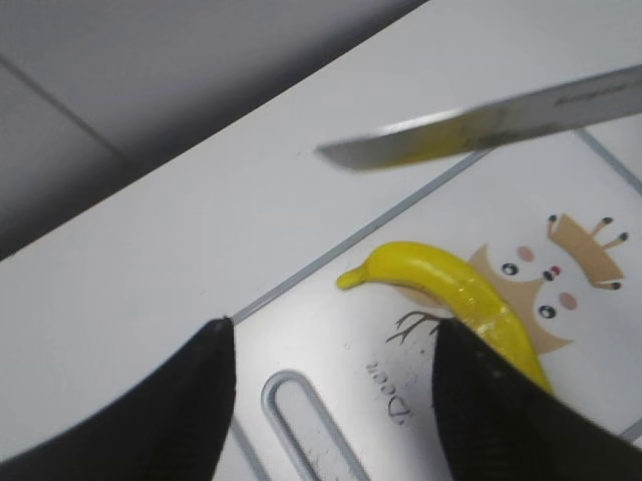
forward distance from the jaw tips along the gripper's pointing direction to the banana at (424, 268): 9 in
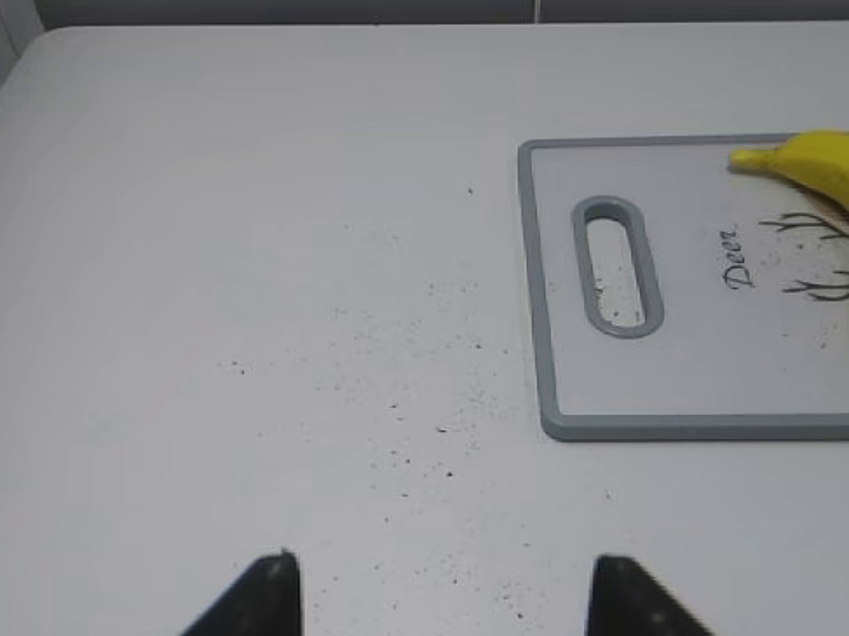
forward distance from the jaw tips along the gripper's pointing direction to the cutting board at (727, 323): 13 in
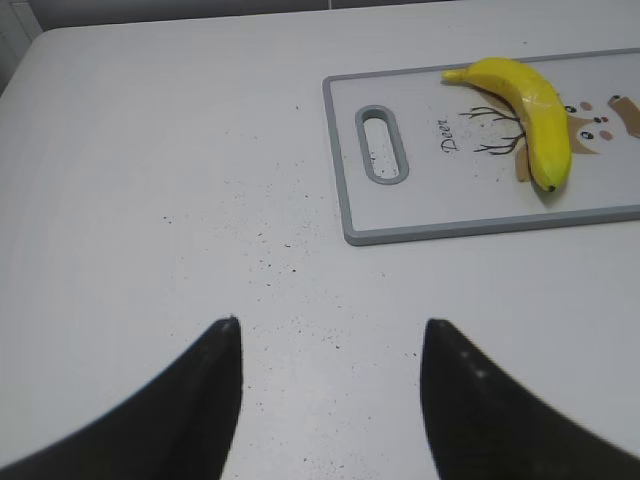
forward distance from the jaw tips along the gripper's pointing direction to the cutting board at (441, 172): 13 in
